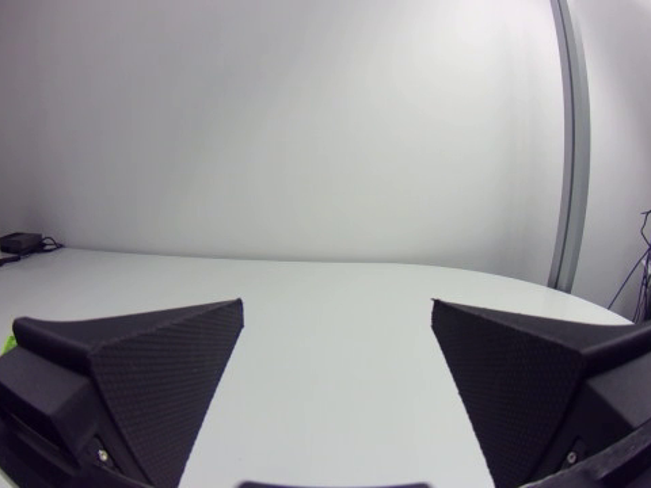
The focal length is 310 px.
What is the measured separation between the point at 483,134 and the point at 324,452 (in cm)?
79.7

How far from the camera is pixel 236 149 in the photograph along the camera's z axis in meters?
0.744

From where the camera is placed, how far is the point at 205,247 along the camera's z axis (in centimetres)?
81.9

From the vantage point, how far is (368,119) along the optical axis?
0.715 metres

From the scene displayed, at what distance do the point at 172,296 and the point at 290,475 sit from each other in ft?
1.479

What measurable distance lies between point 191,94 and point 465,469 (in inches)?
36.18

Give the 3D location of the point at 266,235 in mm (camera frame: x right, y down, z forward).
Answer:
(-155, -22, 804)

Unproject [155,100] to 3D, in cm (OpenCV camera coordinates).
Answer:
(-48.5, -39.2, 70.5)

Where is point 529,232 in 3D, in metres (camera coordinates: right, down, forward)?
(0.609, -0.028, 0.780)

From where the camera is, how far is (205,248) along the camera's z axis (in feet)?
2.689

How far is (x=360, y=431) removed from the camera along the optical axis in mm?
263

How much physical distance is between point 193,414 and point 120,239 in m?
0.967

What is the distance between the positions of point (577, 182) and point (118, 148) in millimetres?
1204

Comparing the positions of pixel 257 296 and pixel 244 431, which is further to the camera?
pixel 257 296

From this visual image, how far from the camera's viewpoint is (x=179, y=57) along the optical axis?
0.669 m

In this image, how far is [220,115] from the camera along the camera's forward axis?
28.32 inches

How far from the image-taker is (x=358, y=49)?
663mm

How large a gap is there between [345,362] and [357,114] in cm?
58.0

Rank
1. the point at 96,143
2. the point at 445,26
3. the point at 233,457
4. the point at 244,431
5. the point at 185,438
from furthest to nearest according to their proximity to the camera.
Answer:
the point at 96,143
the point at 445,26
the point at 244,431
the point at 233,457
the point at 185,438

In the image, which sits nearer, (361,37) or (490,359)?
(490,359)

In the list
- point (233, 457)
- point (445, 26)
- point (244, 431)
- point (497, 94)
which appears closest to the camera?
point (233, 457)

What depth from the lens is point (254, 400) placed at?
0.305 m

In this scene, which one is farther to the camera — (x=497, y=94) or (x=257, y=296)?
(x=497, y=94)
